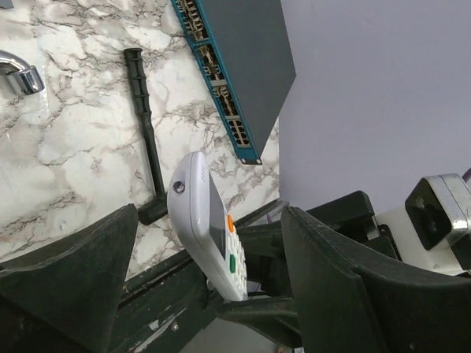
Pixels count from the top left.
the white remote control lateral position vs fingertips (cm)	left 0.3
